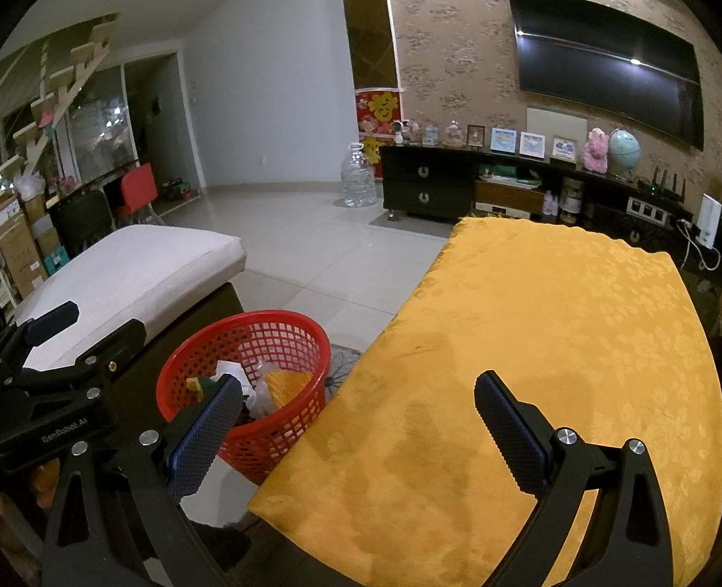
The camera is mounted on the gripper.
Q1. Which is further off, the spot at (184, 350) or the spot at (122, 311)? Format: JSON
A1. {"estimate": "spot at (122, 311)"}

Q2. Work out how far the spot at (211, 179) is from the camera's viewpoint. Use mm. Format: JSON
A2. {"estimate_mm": 3072}

Q3. please estimate depth for the spot at (371, 53)
Use mm. Format: JSON
A3. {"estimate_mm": 1435}

